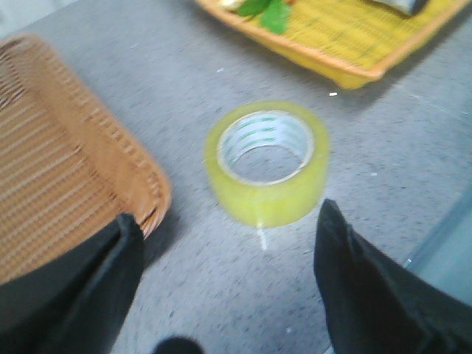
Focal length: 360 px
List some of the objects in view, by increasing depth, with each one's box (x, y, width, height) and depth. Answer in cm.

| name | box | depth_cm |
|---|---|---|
| clear yellow tape roll | [204, 101, 125, 127] | 34.3 |
| brown wicker basket | [0, 35, 170, 248] | 37.9 |
| yellow basket | [196, 0, 275, 88] | 43.7 |
| green leaf | [260, 0, 31, 34] | 47.4 |

